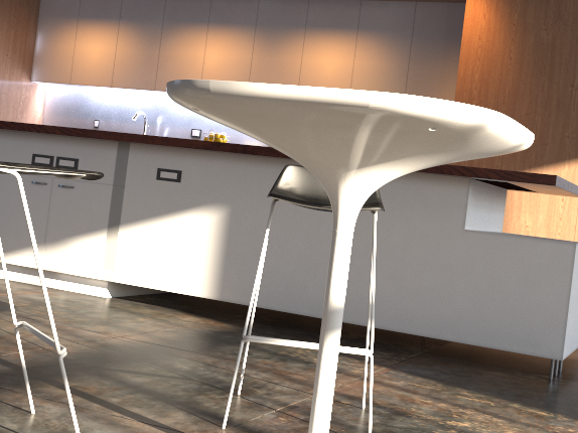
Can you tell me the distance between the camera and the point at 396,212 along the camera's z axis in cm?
448

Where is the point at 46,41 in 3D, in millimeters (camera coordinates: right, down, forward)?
(-2371, -1716, 8849)

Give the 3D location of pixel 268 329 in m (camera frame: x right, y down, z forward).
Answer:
(-0.11, 0.60, 4.77)

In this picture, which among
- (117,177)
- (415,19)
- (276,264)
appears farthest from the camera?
(415,19)

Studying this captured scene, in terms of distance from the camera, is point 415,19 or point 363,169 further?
point 415,19

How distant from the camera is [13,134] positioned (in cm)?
554

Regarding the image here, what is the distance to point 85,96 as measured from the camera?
29.3 feet

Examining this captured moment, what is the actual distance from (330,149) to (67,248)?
11.8ft

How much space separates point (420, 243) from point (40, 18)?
19.1 ft

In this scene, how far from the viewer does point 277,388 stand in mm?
3353

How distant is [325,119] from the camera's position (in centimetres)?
188

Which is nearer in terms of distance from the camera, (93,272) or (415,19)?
(93,272)

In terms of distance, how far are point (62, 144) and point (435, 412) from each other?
307cm

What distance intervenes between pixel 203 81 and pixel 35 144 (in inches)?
149

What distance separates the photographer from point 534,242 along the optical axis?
419 cm

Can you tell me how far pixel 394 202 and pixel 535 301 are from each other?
85cm

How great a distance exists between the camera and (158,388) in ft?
10.3

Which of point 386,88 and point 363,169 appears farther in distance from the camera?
point 386,88

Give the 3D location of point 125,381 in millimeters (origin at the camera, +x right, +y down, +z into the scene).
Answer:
(-574, 580, 3197)

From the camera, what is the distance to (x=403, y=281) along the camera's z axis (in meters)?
4.46

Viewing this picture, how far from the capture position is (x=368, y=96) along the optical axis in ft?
5.82

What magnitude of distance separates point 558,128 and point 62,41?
496 centimetres

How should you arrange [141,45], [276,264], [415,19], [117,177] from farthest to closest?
1. [141,45]
2. [415,19]
3. [117,177]
4. [276,264]
